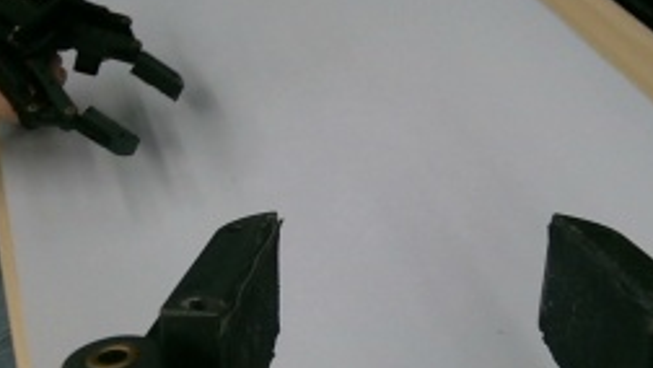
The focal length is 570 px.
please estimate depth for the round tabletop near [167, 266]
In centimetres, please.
I can't see the round tabletop here.
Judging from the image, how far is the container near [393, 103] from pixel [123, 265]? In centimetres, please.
I can't tell, because I don't see any container.
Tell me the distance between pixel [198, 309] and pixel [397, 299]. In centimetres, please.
About 31.4 centimeters
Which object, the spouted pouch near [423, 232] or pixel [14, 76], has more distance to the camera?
I can't spot any spouted pouch.
